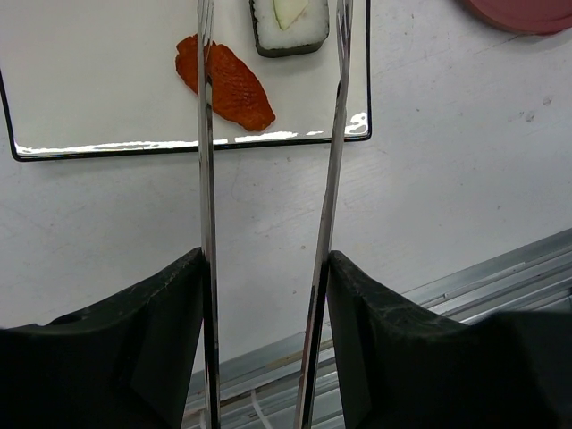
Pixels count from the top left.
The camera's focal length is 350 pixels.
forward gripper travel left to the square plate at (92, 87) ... 107 mm
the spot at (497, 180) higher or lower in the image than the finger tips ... Higher
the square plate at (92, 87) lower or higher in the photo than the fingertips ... Higher
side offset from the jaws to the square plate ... Left 106 mm
